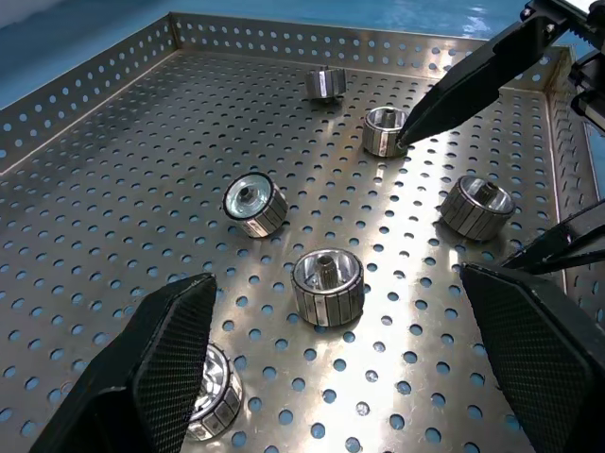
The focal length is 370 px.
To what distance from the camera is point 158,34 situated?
0.408 meters

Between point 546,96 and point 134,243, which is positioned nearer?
point 134,243

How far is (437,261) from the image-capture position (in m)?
0.213

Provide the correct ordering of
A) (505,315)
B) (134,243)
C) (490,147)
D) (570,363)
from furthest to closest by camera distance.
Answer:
1. (490,147)
2. (134,243)
3. (505,315)
4. (570,363)

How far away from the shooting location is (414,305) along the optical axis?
19.5 cm

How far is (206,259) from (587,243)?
18.3 cm

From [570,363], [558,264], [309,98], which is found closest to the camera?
[570,363]

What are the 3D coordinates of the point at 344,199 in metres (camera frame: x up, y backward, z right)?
(0.020, -0.252, 0.028)

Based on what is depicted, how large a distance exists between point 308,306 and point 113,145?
0.763ft

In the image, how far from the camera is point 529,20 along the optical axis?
15.1cm

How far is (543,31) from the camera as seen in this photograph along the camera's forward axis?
0.155 m

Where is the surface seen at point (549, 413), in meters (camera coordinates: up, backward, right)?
(-0.034, -0.068, 0.045)

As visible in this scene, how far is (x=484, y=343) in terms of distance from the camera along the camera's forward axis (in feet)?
0.311

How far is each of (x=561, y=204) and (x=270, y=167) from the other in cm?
19.6

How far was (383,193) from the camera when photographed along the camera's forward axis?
0.254 m

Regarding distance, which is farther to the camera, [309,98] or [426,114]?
[309,98]

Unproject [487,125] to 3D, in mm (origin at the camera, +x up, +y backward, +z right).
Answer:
(84, -303, 150)

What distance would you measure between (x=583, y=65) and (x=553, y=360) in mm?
146

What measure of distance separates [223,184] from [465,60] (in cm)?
17.1

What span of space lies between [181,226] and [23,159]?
17.4cm

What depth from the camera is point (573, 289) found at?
7.55 inches

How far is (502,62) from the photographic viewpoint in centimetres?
16.3

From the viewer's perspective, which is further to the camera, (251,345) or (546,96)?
(546,96)
